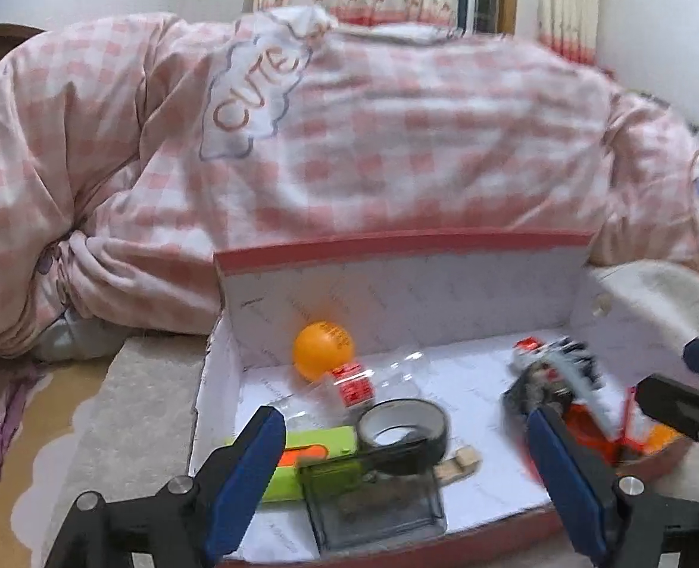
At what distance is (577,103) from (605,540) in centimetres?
36.8

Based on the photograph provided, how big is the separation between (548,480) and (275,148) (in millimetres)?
259

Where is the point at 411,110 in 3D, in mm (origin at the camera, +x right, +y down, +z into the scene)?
(43, -132, 251)

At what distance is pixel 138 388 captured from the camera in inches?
9.08

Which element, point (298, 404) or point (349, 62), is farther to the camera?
point (349, 62)

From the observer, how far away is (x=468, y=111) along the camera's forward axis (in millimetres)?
252

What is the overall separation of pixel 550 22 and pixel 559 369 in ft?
9.584

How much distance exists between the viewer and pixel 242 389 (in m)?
0.236

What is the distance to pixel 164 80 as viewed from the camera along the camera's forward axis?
11.01 inches

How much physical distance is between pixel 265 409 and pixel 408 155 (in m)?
0.207

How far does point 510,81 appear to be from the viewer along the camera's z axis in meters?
0.260

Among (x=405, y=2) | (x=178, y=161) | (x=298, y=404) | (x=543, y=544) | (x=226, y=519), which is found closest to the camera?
(x=226, y=519)

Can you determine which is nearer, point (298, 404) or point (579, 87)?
point (298, 404)

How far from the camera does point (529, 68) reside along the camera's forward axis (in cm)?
26.3

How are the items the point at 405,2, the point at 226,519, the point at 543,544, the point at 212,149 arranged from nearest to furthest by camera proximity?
the point at 226,519 → the point at 543,544 → the point at 212,149 → the point at 405,2

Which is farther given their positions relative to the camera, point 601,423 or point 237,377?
point 237,377

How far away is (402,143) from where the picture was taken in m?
0.251

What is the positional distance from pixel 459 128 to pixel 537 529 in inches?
10.37

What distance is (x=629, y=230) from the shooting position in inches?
14.33

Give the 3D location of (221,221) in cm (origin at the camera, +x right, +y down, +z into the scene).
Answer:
(-9.2, -4.5, 24.9)

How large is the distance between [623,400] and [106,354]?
1.421 feet

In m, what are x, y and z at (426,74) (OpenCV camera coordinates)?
(0.056, -0.172, 0.259)

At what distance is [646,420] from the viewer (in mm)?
162
